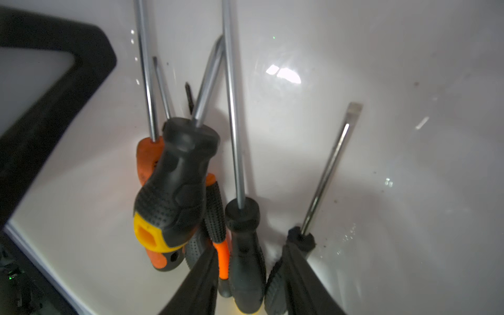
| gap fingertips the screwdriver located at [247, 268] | 0.7 inches |
